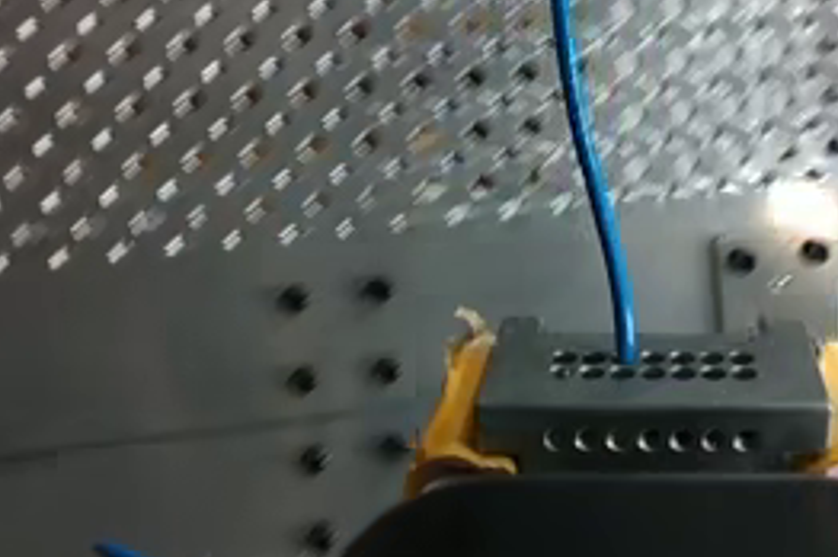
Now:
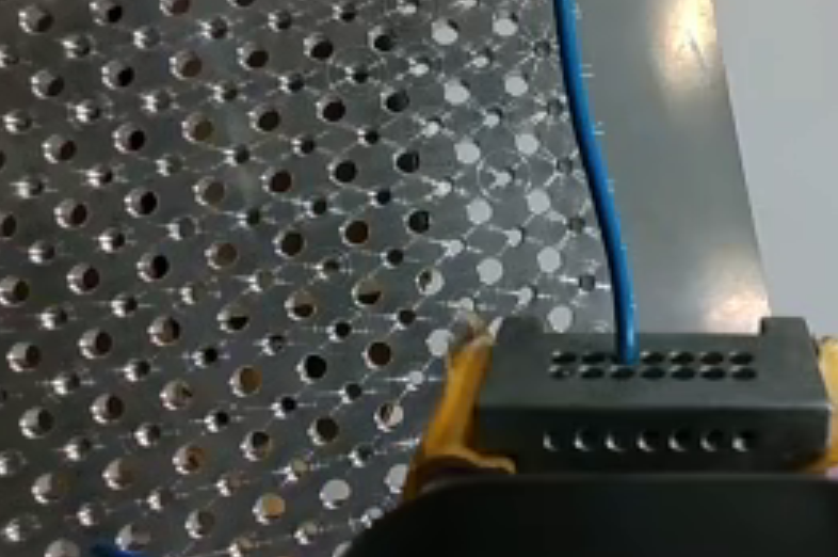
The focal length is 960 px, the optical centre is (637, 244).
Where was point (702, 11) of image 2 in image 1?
out of view
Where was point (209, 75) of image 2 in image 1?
out of view
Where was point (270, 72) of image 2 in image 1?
out of view
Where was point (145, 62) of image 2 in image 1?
out of view
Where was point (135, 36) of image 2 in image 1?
out of view
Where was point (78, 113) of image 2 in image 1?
out of view
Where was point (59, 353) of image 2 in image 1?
out of view
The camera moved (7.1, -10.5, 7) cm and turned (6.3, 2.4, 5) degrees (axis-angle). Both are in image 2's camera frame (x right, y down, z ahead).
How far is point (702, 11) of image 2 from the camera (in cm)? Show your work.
In image 1: out of view, so can't triangulate
Estimated depth ≈ 33.4 cm
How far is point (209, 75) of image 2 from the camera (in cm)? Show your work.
In image 1: out of view, so can't triangulate
Estimated depth ≈ 30.2 cm
